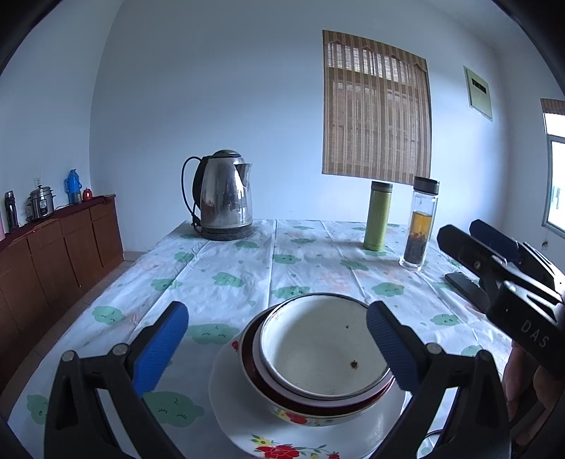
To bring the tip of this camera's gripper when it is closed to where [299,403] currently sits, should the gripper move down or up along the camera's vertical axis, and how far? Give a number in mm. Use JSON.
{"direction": "down", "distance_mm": 63}

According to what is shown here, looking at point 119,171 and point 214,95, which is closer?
point 214,95

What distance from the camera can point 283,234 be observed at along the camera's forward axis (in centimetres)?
63.9

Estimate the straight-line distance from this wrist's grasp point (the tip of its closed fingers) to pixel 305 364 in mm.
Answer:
88

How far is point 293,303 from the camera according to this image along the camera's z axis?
0.600 ft

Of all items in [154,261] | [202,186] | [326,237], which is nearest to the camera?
[154,261]

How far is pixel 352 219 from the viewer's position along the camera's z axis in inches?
74.20

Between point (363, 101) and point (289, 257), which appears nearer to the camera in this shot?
point (289, 257)

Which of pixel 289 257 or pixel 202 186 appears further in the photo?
pixel 202 186

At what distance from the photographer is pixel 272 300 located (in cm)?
33.8

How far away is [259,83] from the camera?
1.471m

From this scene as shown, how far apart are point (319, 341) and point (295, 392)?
79mm

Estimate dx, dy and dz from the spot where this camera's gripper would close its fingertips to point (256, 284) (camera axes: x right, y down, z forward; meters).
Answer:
(-0.035, 0.042, 0.247)

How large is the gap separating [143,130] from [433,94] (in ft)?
9.712

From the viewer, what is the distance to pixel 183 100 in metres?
1.509

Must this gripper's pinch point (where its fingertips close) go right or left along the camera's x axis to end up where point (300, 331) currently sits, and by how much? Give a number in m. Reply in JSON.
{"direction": "right", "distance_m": 0.023}

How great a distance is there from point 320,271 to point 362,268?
98mm

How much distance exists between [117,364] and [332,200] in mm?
1910

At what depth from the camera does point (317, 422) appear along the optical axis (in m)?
0.107

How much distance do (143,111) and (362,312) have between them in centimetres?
232.8

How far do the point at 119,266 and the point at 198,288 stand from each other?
2.196 meters

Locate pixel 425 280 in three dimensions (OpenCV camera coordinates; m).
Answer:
(0.325, 0.086, 0.384)

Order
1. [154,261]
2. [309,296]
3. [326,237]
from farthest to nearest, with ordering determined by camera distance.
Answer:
[326,237]
[154,261]
[309,296]

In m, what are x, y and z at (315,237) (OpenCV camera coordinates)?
(0.114, -0.011, 0.622)

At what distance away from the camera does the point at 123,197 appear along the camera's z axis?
72.08 inches

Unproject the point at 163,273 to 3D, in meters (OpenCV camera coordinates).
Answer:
(-0.228, 0.066, 0.394)

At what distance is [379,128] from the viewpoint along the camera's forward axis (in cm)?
161.9
